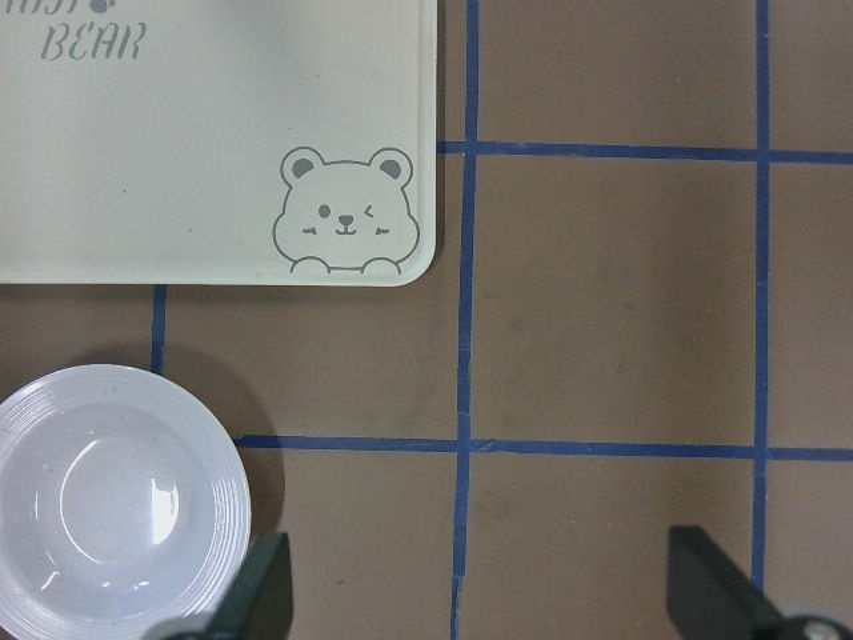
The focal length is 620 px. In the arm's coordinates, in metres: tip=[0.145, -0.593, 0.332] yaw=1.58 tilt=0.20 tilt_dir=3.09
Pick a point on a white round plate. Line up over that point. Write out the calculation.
White round plate: at (125, 512)
Going straight down, the gripper lands at: (442, 428)
Gap right in the image: about -0.252 m
Gap up in the image: about -0.060 m
Image right, in the arm's axes = (cos(yaw), sin(yaw)) = (cos(1.58), sin(1.58)) = (-0.009, 1.000)
Image up, in the arm's axes = (-sin(yaw), cos(yaw)) = (-1.000, -0.009)
Move = gap right * image right + gap up * image up = -0.252 * (-0.009, 1.000) + (-0.060) * (-1.000, -0.009) = (0.062, -0.251) m
New position = tip + move = (0.145, -0.593) + (0.062, -0.251) = (0.207, -0.844) m
Distance to move = sqrt(0.062^2 + (-0.251)^2) = 0.259 m
Lined up before moving (within 0.02 m)? 0.259 >= 0.02, so no
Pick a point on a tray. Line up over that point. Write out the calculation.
Tray: at (191, 140)
Going straight down, the gripper lands at: (442, 428)
Gap right in the image: about -0.197 m
Gap up in the image: about 0.236 m
Image right, in the arm's axes = (cos(yaw), sin(yaw)) = (cos(1.58), sin(1.58)) = (-0.009, 1.000)
Image up, in the arm's axes = (-sin(yaw), cos(yaw)) = (-1.000, -0.009)
Move = gap right * image right + gap up * image up = -0.197 * (-0.009, 1.000) + 0.236 * (-1.000, -0.009) = (-0.234, -0.199) m
New position = tip + move = (0.145, -0.593) + (-0.234, -0.199) = (-0.089, -0.792) m
Distance to move = sqrt((-0.234)^2 + (-0.199)^2) = 0.307 m
Lined up before moving (within 0.02 m)? 0.307 >= 0.02, so no
